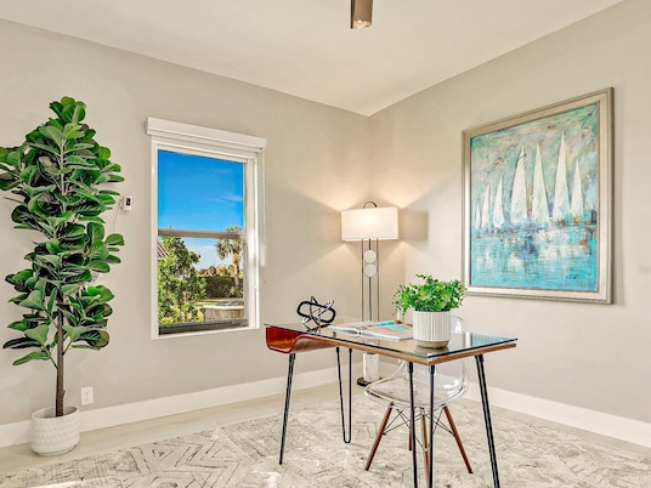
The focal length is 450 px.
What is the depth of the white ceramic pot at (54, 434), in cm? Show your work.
Edges: (29, 432), (80, 431)
Physical size ≈ 30.2 cm
Size in pixels = √((80 − 29)² + (432 − 431)²) = 51 px
Depth = focal length × physical size ÷ size in pixels = 450 × 30.2 ÷ 51 = 266.5 cm
